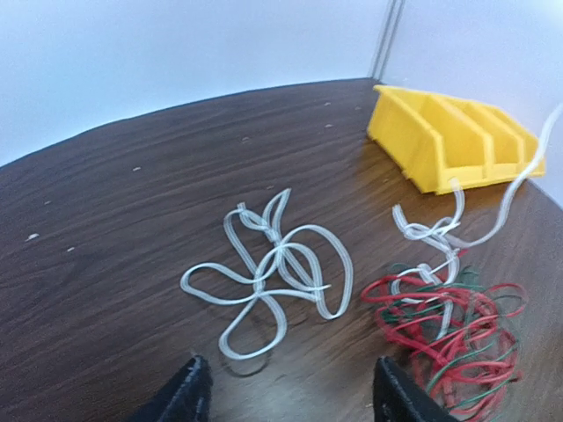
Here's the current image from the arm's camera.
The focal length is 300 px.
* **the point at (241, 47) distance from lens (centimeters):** 45
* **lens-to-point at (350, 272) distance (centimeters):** 25
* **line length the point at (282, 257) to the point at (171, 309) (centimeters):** 10
